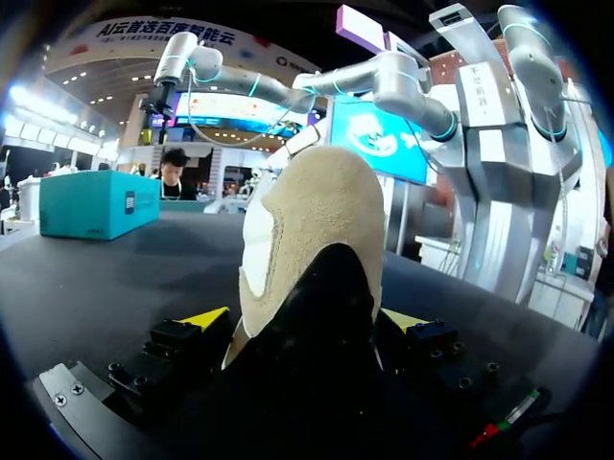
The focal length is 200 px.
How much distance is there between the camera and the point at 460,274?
1.926 ft

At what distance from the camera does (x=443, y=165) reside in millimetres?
519

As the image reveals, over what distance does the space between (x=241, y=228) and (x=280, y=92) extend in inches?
19.90

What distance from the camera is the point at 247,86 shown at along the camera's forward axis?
1.804ft

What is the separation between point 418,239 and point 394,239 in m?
0.907

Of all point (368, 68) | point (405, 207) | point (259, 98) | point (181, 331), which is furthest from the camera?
point (405, 207)

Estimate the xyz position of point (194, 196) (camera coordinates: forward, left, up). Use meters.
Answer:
(1.456, 0.905, 0.305)

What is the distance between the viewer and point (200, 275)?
22.1cm

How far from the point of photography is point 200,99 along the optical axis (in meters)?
4.742

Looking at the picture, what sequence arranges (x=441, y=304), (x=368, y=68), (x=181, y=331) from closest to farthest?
(x=181, y=331)
(x=441, y=304)
(x=368, y=68)

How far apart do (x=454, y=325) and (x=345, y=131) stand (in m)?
1.650

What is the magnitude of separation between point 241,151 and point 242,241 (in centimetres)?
542.9

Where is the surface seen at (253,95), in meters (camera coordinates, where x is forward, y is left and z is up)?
(0.593, 0.188, 0.504)

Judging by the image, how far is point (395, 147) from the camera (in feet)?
5.269

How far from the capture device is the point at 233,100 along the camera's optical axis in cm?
497.7

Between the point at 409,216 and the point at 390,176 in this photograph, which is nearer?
the point at 390,176

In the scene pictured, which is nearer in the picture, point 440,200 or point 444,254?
point 444,254

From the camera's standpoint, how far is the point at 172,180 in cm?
126.8

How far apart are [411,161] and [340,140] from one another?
29.59 inches

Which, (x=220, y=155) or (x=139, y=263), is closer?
(x=139, y=263)

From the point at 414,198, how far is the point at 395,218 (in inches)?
11.86

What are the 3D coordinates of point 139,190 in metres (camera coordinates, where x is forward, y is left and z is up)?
(0.392, 0.436, 0.116)

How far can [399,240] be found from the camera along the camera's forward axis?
1.895m
